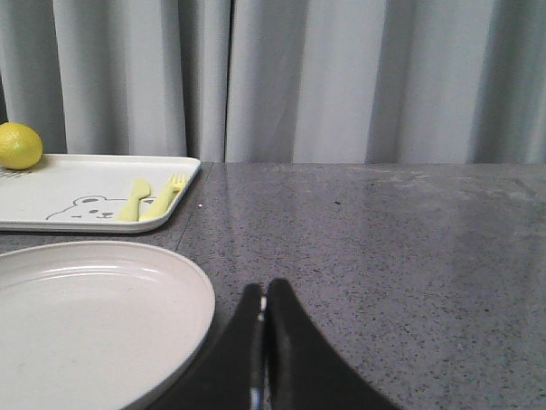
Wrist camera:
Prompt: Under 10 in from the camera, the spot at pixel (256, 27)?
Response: nope

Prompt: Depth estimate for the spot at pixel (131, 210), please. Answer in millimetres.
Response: The camera is 476 mm from the spot at pixel (131, 210).

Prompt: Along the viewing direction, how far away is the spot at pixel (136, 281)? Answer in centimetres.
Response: 33.4 cm, roughly.

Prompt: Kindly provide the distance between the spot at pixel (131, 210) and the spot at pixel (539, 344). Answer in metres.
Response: ~0.379 m

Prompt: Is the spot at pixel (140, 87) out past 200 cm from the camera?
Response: nope

